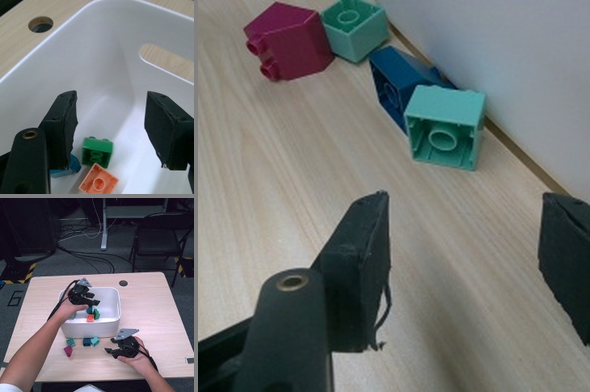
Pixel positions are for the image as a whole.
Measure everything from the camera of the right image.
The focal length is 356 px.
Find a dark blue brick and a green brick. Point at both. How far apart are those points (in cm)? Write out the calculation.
Dark blue brick: pixel (399, 87), depth: about 15.9 cm
Green brick: pixel (352, 28), depth: about 20.9 cm
Gap across the image: about 6.0 cm
Depth gap = 20.9 - 15.9 = 5.0 cm
Distance = sqrt(gap across the image^2 + depth gap^2) = sqrt(6.0^2 + 5.0^2) = 7.8 cm
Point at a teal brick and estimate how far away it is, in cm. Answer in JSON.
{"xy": [443, 126], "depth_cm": 15.4}
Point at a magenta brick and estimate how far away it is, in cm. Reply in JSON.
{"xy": [288, 39], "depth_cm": 19.6}
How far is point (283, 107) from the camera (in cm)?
20.3
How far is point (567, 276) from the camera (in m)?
0.085
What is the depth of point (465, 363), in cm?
12.5
